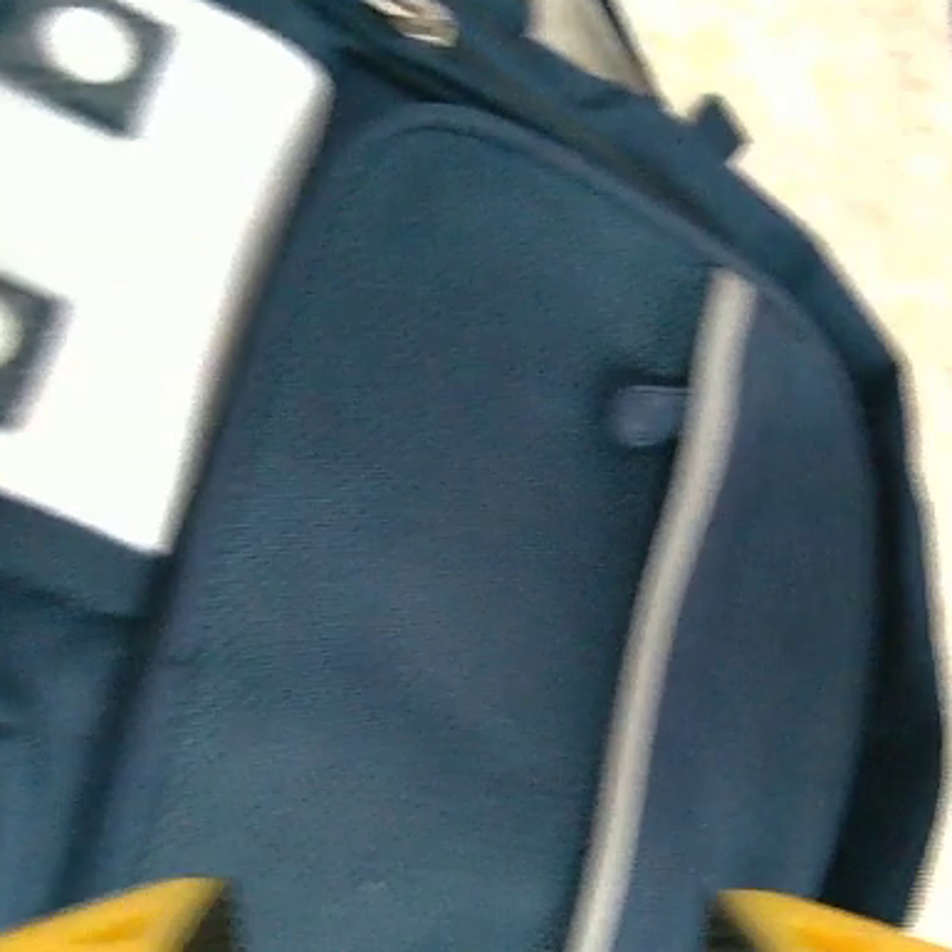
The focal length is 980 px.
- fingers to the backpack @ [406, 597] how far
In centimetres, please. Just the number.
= 10.7
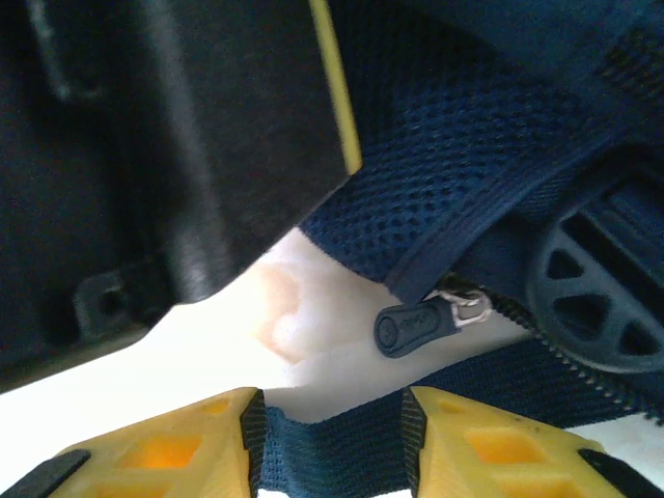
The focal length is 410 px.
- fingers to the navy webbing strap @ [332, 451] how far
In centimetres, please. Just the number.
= 3.1
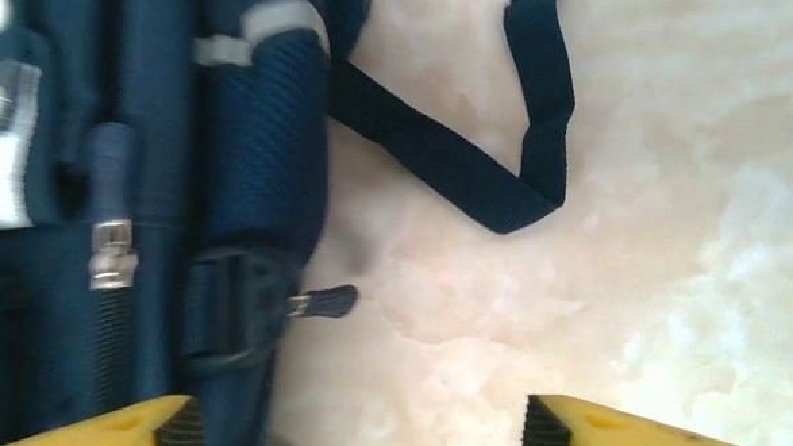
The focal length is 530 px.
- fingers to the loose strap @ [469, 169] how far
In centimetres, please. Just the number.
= 14.4
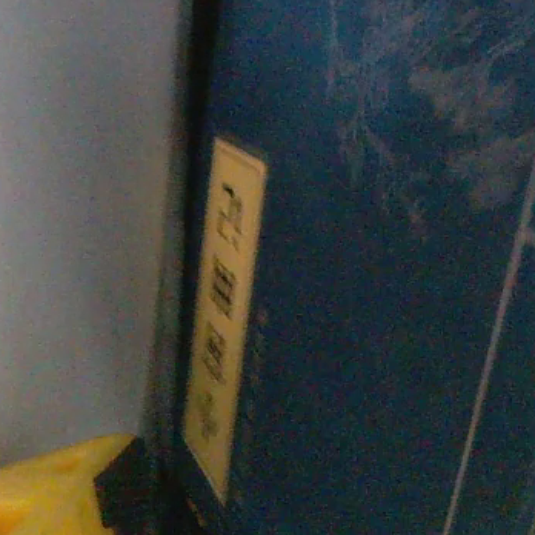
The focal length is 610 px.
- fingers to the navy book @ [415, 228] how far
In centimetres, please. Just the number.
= 4.6
